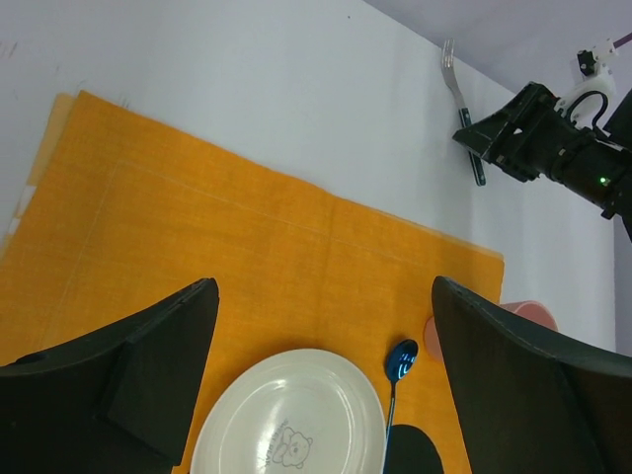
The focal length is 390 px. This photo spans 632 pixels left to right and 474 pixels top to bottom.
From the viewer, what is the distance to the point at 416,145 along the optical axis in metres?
0.517

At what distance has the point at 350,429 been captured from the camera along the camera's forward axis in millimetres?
406

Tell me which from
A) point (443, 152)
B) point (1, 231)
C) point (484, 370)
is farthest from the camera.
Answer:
point (443, 152)

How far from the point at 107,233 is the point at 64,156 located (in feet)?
0.238

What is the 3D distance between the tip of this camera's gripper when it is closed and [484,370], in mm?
66

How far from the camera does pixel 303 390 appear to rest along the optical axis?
387 millimetres

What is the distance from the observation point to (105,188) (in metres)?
0.333

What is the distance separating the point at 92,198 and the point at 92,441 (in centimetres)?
30.5

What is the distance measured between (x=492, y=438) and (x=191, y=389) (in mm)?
88

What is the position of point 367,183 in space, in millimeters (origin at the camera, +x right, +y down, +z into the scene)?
(57, -66, 470)

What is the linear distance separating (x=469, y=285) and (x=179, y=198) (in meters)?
0.389

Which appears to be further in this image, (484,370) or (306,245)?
(306,245)

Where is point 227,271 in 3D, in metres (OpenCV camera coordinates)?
(-0.090, 0.032, 0.373)

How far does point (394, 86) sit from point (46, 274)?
444 millimetres

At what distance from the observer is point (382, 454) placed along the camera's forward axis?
39.9 centimetres

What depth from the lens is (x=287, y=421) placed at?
0.378 meters

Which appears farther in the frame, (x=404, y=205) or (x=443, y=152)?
(x=443, y=152)

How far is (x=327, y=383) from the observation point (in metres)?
0.397

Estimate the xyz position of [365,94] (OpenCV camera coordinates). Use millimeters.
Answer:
(57, -182, 487)

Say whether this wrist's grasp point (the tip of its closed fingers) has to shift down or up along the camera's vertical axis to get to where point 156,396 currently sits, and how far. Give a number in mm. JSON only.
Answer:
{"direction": "down", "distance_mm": 21}

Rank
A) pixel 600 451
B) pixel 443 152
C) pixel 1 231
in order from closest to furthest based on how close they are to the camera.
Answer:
pixel 600 451 → pixel 1 231 → pixel 443 152

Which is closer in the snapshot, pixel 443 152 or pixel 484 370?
pixel 484 370

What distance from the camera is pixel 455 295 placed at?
12.4cm

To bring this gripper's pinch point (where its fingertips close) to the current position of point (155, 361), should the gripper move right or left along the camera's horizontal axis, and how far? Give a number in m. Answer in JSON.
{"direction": "left", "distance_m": 0.043}

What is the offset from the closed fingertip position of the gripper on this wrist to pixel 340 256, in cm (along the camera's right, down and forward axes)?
(2.1, 0.2, 28.6)

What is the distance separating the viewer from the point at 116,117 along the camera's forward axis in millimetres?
344

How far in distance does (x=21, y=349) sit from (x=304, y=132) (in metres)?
0.326
